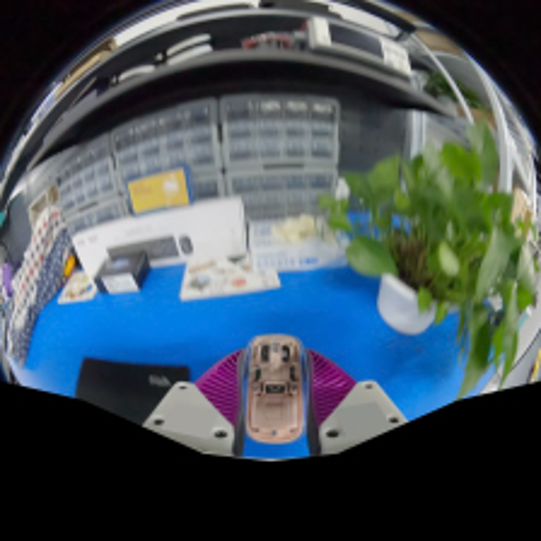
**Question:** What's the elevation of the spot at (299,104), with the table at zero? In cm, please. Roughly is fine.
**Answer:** Its height is 36 cm.

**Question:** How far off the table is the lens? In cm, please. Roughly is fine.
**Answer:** It's 29 cm up.

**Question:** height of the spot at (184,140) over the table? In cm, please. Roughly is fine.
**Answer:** It's 30 cm up.

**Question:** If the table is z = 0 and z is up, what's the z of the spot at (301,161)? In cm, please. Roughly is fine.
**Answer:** It's 21 cm up.

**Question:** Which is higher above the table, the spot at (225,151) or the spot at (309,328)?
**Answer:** The spot at (225,151) is higher.

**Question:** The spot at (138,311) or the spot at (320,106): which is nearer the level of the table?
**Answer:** It's the spot at (138,311).

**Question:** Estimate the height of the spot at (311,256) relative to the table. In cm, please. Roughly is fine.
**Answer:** It's 3 cm up.

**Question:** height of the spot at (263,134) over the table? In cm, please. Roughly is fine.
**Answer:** Its height is 29 cm.

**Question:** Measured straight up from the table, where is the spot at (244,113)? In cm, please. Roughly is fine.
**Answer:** Its height is 34 cm.

